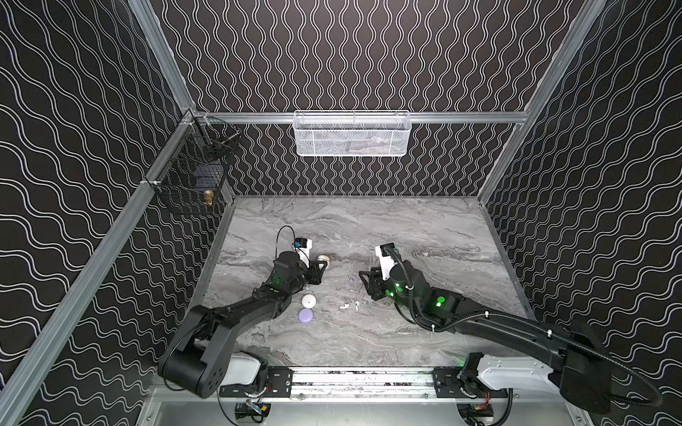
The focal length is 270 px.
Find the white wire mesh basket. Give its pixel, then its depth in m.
(373, 136), 0.967 m
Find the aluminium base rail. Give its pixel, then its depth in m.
(306, 384), 0.773 m
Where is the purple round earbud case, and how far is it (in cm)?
(306, 315), 87.4 cm
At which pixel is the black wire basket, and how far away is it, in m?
(190, 173), 0.952 m
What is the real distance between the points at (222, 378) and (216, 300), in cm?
51.2
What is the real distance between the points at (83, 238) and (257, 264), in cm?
52.4
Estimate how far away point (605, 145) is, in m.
0.67
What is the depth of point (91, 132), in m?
0.56
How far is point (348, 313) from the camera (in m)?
0.89
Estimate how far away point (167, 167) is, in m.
0.77
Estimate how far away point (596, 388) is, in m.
0.40
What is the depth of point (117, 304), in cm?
64.0
